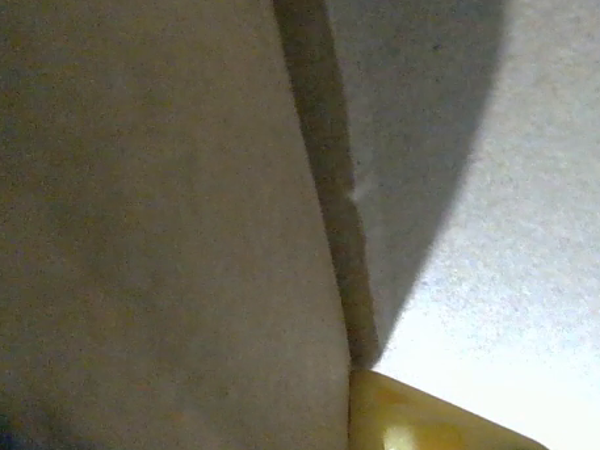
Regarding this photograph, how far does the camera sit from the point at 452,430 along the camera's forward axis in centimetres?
6.9

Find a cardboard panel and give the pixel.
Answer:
(113, 176)

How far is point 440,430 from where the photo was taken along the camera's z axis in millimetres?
70

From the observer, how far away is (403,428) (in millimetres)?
71

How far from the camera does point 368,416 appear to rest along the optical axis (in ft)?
0.239

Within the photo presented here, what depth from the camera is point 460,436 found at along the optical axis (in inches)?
2.67

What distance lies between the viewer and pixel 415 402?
7.6 cm

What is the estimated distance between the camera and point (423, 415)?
0.073m

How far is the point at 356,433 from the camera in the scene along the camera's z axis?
68 millimetres
